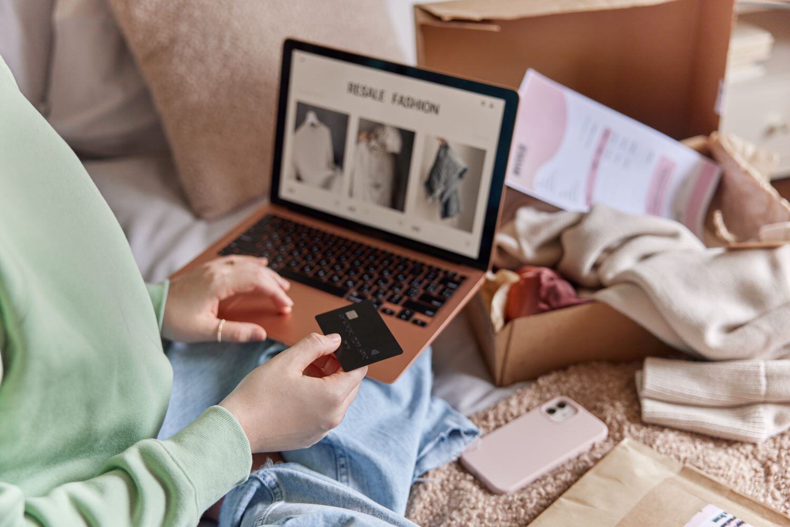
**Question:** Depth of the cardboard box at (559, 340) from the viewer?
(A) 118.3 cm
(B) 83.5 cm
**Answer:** A

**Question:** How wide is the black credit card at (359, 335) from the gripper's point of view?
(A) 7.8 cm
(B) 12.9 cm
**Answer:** A

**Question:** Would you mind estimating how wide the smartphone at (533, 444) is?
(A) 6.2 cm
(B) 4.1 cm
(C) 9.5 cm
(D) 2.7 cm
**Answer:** A

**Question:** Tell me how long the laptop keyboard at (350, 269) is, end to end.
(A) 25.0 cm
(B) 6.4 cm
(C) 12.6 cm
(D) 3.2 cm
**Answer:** A

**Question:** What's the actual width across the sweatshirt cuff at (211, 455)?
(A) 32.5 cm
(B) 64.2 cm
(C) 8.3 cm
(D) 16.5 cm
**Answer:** C

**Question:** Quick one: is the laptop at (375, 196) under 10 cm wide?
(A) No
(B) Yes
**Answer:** A

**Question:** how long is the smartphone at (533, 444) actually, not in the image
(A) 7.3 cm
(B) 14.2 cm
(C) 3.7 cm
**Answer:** B

